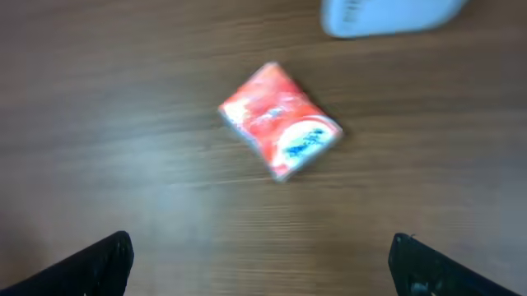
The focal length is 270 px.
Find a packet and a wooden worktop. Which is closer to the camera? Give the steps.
Packet: pixel (280, 121), depth ≈ 19.1 cm
Wooden worktop: pixel (115, 141), depth ≈ 24.4 cm
Depths: 19.1 < 24.4
Closer: packet
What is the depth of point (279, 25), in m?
0.236
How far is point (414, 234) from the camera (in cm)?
19.2
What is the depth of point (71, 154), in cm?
25.0
